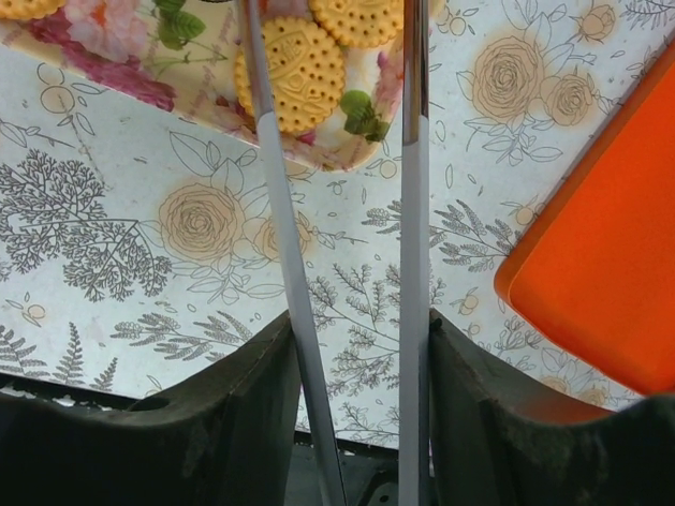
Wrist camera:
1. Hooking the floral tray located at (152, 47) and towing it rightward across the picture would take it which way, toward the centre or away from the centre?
Toward the centre
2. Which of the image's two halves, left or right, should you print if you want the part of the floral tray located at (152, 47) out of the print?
Right
